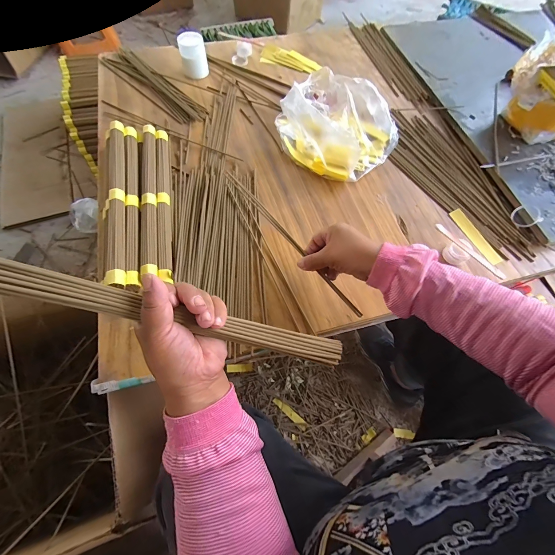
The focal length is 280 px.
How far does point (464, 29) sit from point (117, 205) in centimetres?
96.9

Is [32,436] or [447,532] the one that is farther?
[32,436]

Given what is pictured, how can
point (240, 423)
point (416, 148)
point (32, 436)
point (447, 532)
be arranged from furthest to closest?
point (416, 148) → point (32, 436) → point (240, 423) → point (447, 532)

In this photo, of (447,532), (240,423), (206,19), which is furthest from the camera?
(206,19)

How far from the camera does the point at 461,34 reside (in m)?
0.722

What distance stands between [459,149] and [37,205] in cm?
127.5

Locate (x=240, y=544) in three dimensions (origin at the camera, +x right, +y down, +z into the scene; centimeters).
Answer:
(-3.0, 21.9, 22.8)

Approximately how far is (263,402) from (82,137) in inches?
39.32

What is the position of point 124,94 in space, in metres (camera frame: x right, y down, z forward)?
(-0.329, -0.394, 0.596)

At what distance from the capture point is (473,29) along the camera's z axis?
738 mm

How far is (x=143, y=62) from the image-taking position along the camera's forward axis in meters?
0.639

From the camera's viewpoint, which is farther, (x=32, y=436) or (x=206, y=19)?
(x=206, y=19)

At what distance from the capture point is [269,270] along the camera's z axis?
1.419 ft

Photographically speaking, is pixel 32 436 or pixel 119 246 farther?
pixel 32 436

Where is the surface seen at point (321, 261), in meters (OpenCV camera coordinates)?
(0.057, -0.021, 0.362)

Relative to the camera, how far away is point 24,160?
1.057 meters

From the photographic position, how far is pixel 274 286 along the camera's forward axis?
422 millimetres

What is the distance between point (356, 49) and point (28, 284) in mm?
865

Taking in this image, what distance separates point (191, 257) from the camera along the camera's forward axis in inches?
16.93

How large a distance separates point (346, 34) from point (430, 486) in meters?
0.973

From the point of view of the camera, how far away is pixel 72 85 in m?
0.929

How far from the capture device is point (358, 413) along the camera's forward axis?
0.739 metres

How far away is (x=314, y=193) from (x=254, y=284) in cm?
20.9
